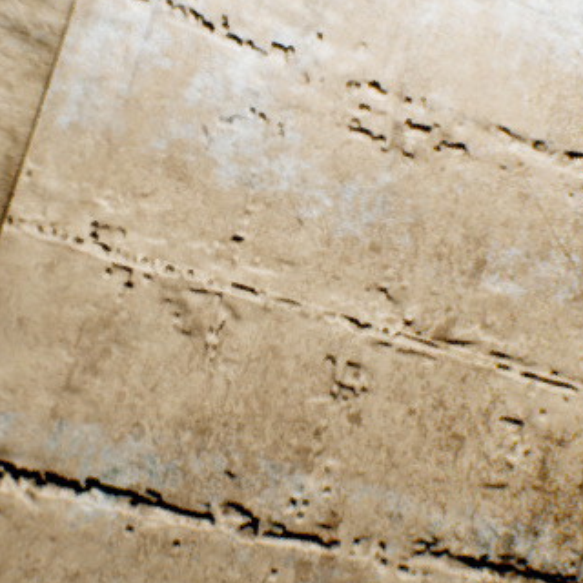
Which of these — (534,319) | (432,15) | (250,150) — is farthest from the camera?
(534,319)

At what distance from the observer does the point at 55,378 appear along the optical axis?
0.76 m

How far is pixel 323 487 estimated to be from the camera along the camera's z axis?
2.95ft

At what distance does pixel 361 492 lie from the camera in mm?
920

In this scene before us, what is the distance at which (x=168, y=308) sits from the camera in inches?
31.2

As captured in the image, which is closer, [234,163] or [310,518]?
[234,163]

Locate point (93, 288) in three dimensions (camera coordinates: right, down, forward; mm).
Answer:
(-268, -5, 757)

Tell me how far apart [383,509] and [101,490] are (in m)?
0.41

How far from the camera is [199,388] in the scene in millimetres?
822

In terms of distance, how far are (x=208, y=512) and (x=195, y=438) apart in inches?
4.1

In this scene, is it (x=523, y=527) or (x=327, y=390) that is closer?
(x=327, y=390)

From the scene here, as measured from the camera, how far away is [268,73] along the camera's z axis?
80 centimetres

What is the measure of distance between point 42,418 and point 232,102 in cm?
50

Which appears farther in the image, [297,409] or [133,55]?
[297,409]

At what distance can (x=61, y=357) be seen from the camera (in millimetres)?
755

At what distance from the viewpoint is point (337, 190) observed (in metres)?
0.85

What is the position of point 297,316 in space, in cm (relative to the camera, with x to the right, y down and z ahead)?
(0, 3, 86)

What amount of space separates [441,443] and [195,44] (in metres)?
0.69

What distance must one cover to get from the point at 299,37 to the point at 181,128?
0.22m

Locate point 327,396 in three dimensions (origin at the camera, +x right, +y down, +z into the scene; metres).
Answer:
(0.04, 0.14, 0.89)

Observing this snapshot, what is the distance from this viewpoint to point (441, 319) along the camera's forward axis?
0.93 m

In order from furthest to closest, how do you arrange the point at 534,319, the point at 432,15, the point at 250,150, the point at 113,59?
the point at 534,319 > the point at 432,15 > the point at 250,150 > the point at 113,59

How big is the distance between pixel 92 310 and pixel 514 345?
0.64 metres
